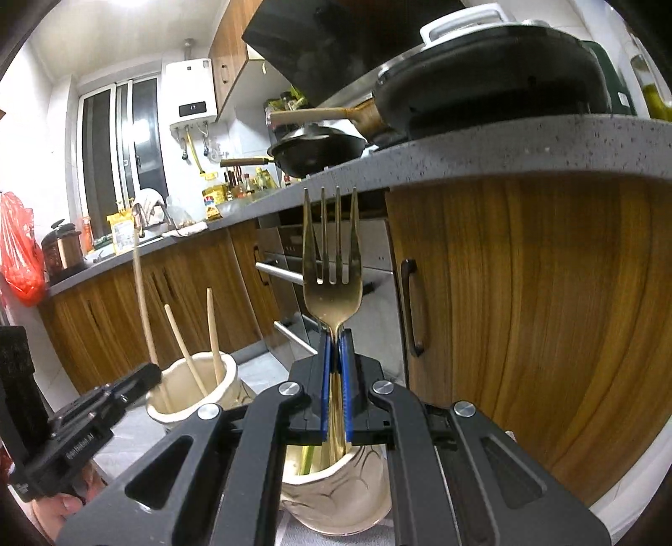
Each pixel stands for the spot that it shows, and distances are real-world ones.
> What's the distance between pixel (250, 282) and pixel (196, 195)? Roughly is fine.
~31in.
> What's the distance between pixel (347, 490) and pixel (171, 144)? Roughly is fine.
~78in.
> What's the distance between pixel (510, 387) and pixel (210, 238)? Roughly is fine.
~50in.
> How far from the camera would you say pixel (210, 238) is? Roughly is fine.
~45in.
